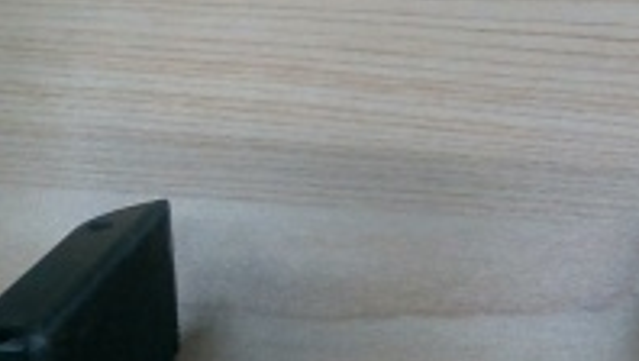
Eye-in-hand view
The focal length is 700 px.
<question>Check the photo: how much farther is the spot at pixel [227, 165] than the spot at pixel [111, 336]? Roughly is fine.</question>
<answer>0.05m</answer>
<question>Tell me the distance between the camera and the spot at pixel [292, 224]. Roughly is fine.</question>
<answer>0.11m</answer>
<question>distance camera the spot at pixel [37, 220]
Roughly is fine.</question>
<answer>0.12m</answer>
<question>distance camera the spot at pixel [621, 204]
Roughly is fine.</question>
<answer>0.11m</answer>
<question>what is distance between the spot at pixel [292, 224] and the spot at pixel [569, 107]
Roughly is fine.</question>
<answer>0.05m</answer>
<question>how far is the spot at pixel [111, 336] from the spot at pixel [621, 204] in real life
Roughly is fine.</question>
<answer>0.08m</answer>
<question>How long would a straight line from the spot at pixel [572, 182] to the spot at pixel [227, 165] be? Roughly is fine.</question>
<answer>0.06m</answer>
